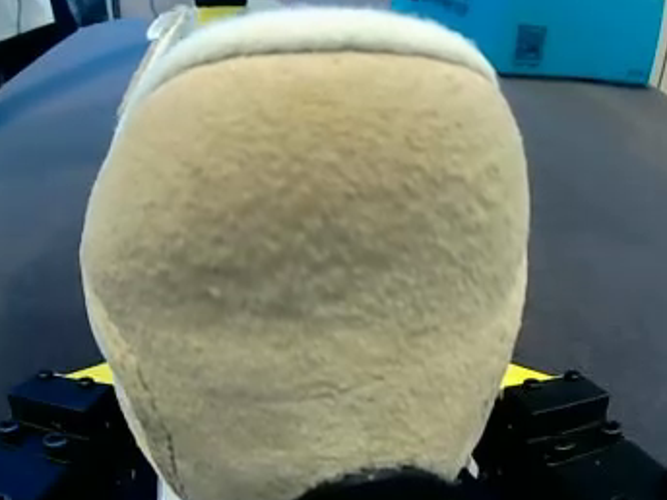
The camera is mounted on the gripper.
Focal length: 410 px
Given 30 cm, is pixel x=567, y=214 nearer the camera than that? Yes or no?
Yes
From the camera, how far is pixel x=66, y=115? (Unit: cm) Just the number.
31
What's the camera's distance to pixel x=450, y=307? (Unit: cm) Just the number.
6
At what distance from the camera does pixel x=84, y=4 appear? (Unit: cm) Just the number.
149
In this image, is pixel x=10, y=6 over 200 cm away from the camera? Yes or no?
No
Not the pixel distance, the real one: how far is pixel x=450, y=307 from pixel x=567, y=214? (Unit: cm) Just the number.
20
